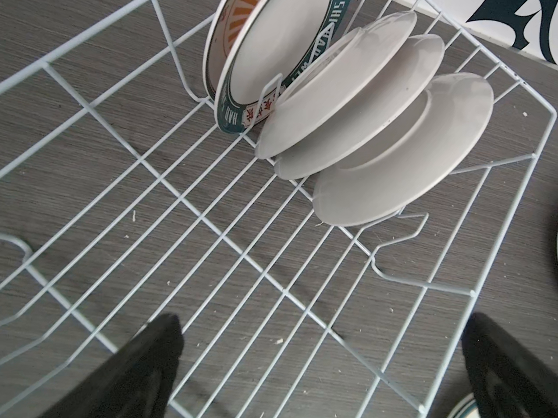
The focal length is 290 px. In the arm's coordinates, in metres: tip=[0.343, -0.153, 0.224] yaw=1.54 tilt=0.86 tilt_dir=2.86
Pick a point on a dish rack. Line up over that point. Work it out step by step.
Dish rack: at (192, 416)
Where the gripper would land: (257, 300)
Offset right in the picture ≈ -0.047 m
Offset up in the picture ≈ -0.084 m
Picture right, in the arm's axes = (cos(yaw), sin(yaw)) = (cos(1.54), sin(1.54)) = (0.031, 1.000)
Picture up, in the arm's axes = (-sin(yaw), cos(yaw)) = (-1.000, 0.031)
Move = offset right * picture right + offset up * picture up = -0.047 * (0.031, 1.000) + (-0.084) * (-1.000, 0.031) = (0.083, -0.050) m
New position = tip + move = (0.343, -0.153) + (0.083, -0.050) = (0.426, -0.203) m
Length of the move = sqrt(0.083^2 + (-0.050)^2) = 0.097 m
Lined up before moving (within 0.02 m)? 0.097 >= 0.02, so no
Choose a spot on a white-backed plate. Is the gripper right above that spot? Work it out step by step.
White-backed plate: at (341, 71)
Where the gripper would land: (257, 300)
Offset right in the picture ≈ 0.036 m
Offset up in the picture ≈ 0.148 m
Picture right, in the arm's axes = (cos(yaw), sin(yaw)) = (cos(1.54), sin(1.54)) = (0.031, 1.000)
Picture up, in the arm's axes = (-sin(yaw), cos(yaw)) = (-1.000, 0.031)
Move = offset right * picture right + offset up * picture up = 0.036 * (0.031, 1.000) + 0.148 * (-1.000, 0.031) = (-0.147, 0.041) m
New position = tip + move = (0.343, -0.153) + (-0.147, 0.041) = (0.196, -0.112) m
Length of the move = sqrt((-0.147)^2 + 0.041^2) = 0.153 m
Lined up (within 0.02 m)? 0.153 >= 0.02, so no
